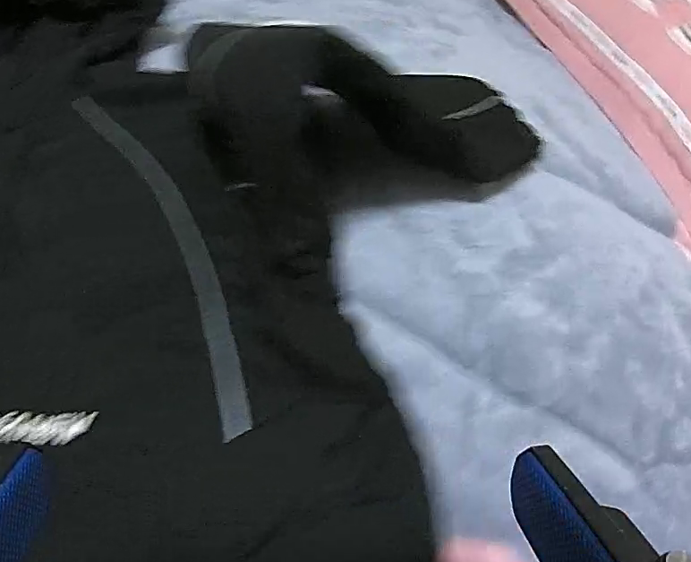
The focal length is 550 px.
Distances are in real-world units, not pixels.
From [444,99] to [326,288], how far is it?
7.75 inches

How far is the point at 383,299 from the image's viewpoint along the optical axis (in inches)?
13.38

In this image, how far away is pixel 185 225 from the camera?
34.6 centimetres

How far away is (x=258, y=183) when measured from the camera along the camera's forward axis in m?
0.284

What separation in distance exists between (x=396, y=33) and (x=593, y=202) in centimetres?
32.5

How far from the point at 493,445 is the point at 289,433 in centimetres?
10.8

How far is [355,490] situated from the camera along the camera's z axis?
227 millimetres

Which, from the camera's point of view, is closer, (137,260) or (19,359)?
(19,359)

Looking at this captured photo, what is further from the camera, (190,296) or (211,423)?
(190,296)

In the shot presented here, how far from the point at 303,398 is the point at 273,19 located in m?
0.518

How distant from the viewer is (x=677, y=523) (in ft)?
0.802

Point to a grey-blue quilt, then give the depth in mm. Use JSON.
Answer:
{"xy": [599, 321], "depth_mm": 340}

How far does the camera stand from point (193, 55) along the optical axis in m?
0.368

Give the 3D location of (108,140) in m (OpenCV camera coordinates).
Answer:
(-0.188, -0.115, 0.405)

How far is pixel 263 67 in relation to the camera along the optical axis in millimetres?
270

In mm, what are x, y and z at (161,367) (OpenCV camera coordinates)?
(-94, 45, 271)

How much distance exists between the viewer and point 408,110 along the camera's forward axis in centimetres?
30.9

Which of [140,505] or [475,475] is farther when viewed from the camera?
[475,475]
